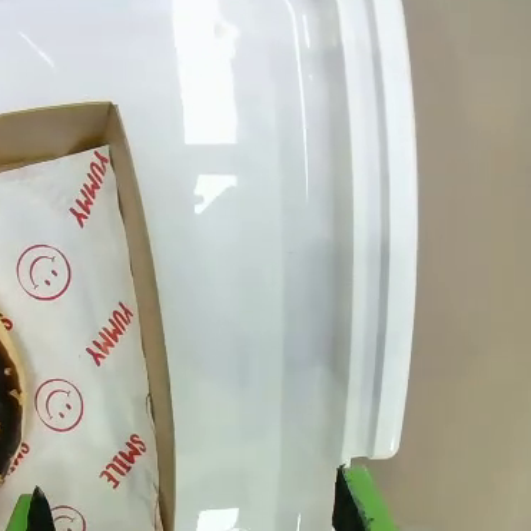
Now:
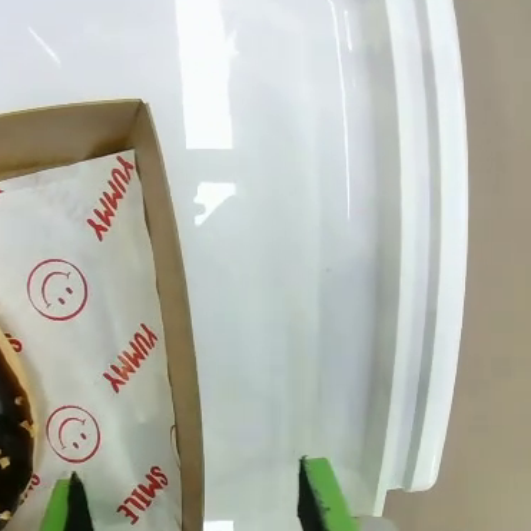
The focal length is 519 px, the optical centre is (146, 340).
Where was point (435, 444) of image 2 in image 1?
[394, 414]
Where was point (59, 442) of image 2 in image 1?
[46, 413]
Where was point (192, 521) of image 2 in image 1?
[166, 486]
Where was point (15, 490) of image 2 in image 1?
[5, 457]
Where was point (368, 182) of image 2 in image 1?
[325, 171]
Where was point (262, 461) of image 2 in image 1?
[234, 431]
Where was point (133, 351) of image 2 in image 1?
[112, 327]
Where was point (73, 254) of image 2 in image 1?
[57, 239]
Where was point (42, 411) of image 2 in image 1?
[30, 383]
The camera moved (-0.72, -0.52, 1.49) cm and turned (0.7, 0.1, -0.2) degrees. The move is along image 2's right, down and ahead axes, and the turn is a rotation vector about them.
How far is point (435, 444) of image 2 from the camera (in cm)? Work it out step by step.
Same point in image 1: (394, 414)
Lens distortion: too large to triangulate
Depth by eye: about 13.2 cm
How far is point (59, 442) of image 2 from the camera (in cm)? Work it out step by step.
Same point in image 1: (46, 413)
Lens distortion: small
Without the rotation = (46, 413) rotated by (-0.7, -0.1, 0.2) degrees = (45, 419)
Disparity in y = 419 - 442 = -23 px
Pixels from centre = 419 - 340 = 79 px
Depth = (focal length * move down - pixels from centre * move ahead) / disparity = (519 * (-0.52) - 79 * 1.49) / (-23) = (-269.88 - 117.71) / (-23) = -387.59 / (-23) = 16.9 cm
